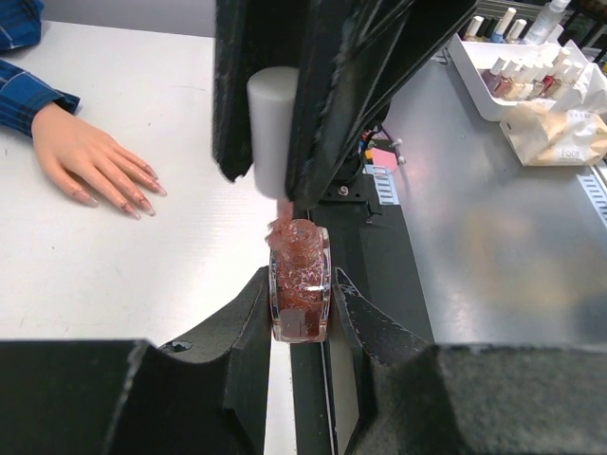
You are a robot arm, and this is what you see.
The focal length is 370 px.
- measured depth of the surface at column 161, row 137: 20.3 in.
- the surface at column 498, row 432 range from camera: 1.2 in.
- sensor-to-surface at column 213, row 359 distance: 2.4 in.
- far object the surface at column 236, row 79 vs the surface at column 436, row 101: The surface at column 436, row 101.
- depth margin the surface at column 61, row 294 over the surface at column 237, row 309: 11.3 in.
